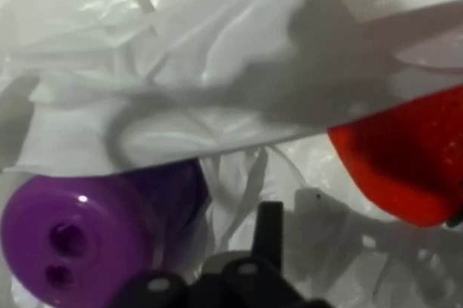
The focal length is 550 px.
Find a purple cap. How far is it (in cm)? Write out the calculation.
Position in the image: (91, 229)
Edge pixels: (4, 251), (192, 232)
Size in pixels = √((192 − 4)² + (251 − 232)²) = 189 px
Actual size ≈ 5.5 cm
Distance = focal length × actual size / size in pixels = 550 × 5.5 / 189 = 16.0 cm
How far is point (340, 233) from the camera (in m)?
0.194
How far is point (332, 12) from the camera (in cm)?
12.7
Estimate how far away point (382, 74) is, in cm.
12.9
